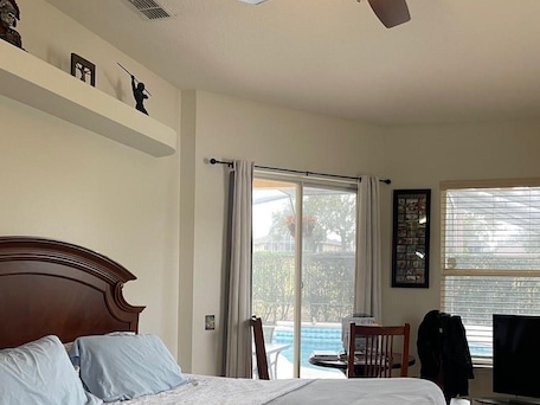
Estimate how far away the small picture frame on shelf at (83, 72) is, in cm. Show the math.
Edge pixels: (71, 52), (94, 86)
True span ≈ 23.0 cm
Span in the image = sqrt((94 - 71)^2 + (86 - 52)^2) = 41 px
Focal length ≈ 570 px
Distance = focal length * true span / span in the image = 570 * 23.0 / 41 = 319.8 cm
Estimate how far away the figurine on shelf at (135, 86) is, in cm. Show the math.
Edge pixels: (117, 63), (148, 115)
True span ≈ 37.9 cm
Span in the image = sqrt((148 - 117)^2 + (115 - 63)^2) = 61 px
Distance = focal length * true span / span in the image = 570 * 37.9 / 61 = 354.1 cm
